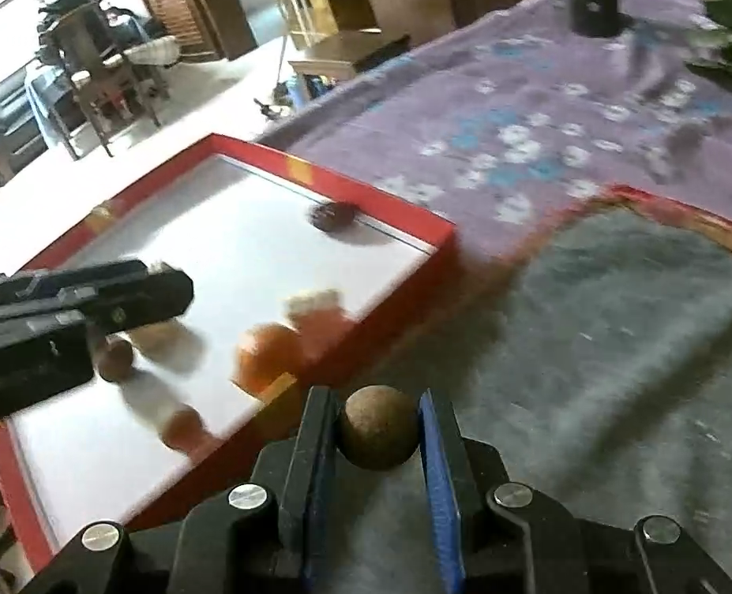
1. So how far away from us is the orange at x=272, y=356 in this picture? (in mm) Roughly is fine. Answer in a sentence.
The orange at x=272, y=356 appears at a camera distance of 196 mm.
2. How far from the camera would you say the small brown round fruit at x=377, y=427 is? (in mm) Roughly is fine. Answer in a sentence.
Along the camera's viewing axis, the small brown round fruit at x=377, y=427 is 110 mm out.
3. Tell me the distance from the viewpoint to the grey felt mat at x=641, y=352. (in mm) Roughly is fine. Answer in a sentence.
The camera is separated from the grey felt mat at x=641, y=352 by 184 mm.
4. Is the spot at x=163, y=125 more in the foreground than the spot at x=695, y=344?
no
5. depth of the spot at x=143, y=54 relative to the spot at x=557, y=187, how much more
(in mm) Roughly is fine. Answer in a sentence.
The front-to-back separation from the spot at x=557, y=187 back to the spot at x=143, y=54 is 2313 mm.
